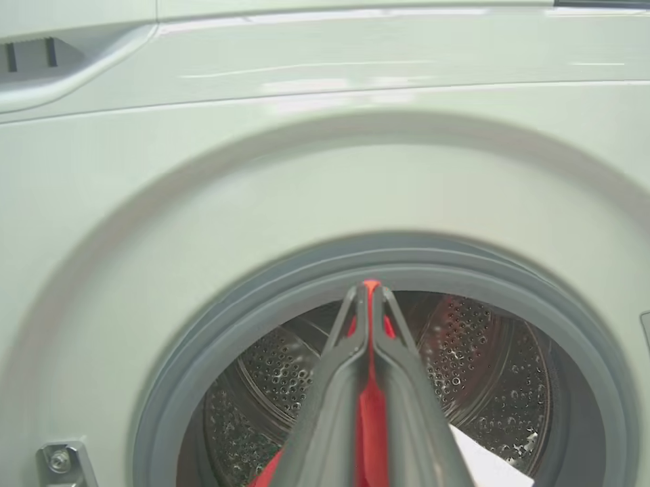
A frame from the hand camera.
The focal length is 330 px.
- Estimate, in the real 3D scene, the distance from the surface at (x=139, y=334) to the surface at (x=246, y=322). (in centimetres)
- Approximately 4.9 cm.
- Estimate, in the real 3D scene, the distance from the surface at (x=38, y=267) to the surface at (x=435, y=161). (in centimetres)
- Approximately 17.7 cm.
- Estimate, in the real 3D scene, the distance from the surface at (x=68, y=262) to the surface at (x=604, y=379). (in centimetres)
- Approximately 26.4 cm.
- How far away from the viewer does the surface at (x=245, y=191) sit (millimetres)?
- 153 mm.
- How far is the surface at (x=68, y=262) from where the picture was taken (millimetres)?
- Maybe 149 mm.
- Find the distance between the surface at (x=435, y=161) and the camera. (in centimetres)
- Estimated at 14.6 cm.
